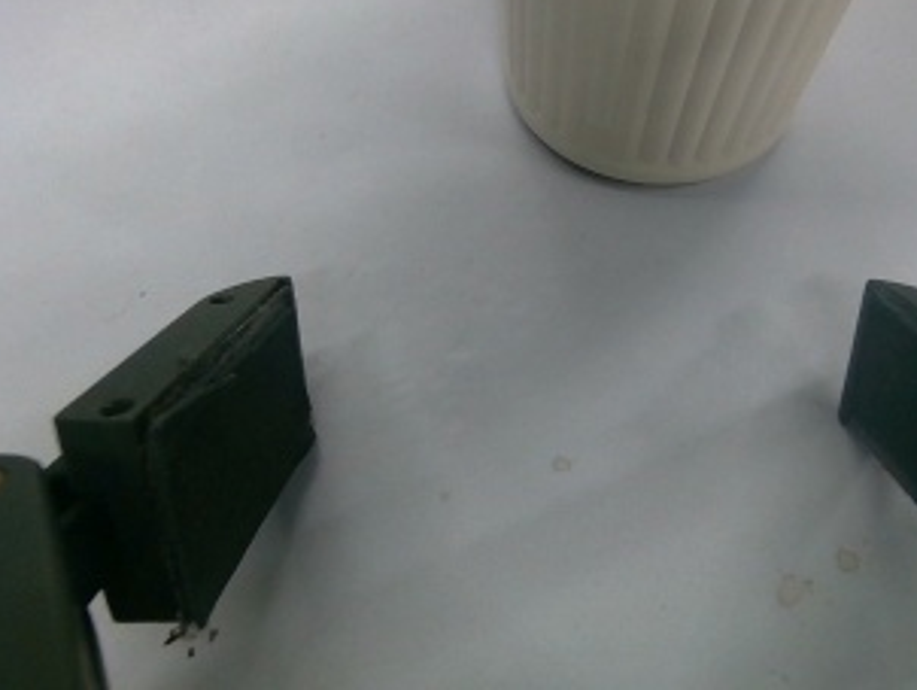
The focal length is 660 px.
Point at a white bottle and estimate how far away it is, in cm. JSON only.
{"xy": [666, 50], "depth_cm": 9.5}
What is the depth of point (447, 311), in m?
0.110
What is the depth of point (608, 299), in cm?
11.2
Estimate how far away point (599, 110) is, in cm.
10.8
